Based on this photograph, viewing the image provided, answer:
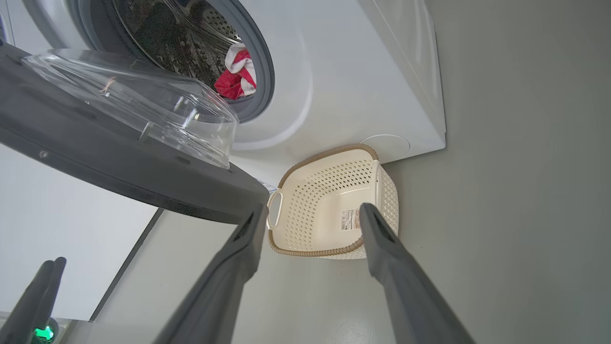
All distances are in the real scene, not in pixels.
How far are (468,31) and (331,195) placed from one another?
0.551 m

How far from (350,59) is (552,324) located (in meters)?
0.457

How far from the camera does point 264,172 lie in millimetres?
710

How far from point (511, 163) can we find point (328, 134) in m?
0.338

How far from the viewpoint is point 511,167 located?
1.326ft

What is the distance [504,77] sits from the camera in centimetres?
47.2

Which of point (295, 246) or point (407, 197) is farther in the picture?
point (295, 246)

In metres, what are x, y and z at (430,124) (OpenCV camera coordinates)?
(0.228, -0.122, 0.422)

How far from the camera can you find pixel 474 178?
44.0cm

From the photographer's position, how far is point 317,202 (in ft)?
2.249

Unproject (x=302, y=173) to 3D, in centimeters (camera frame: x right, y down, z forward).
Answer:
(-0.6, -4.8, 62.2)

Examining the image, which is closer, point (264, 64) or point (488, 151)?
point (264, 64)

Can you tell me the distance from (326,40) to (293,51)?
60mm

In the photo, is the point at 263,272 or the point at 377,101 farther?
the point at 263,272

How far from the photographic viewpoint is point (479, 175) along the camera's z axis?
1.434ft

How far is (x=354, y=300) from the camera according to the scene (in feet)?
1.665

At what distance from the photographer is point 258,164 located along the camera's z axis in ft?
2.169
